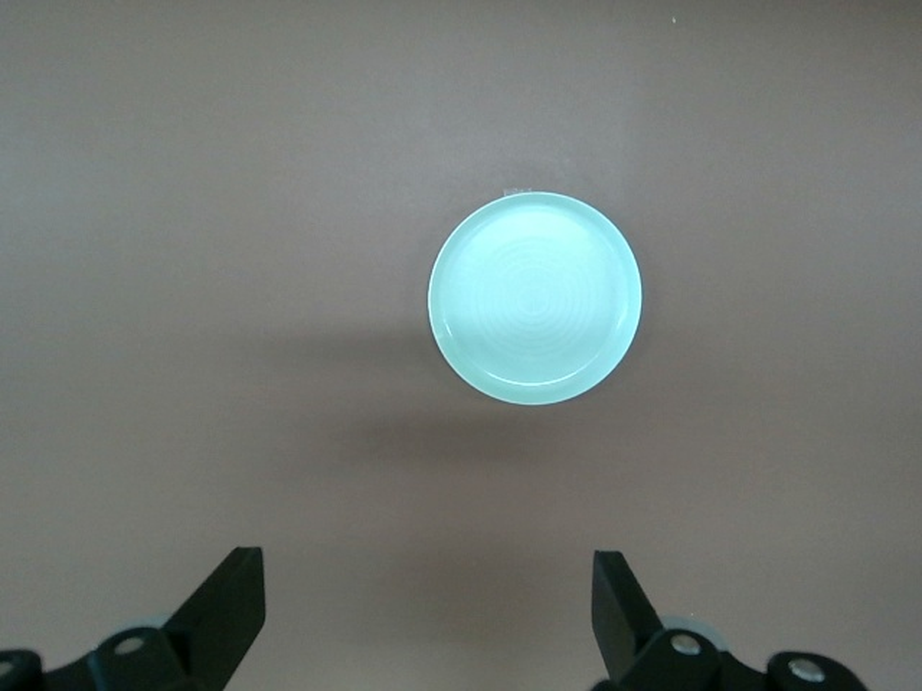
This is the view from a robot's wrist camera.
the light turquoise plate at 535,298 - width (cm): 18.6
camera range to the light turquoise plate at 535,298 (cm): 49.5
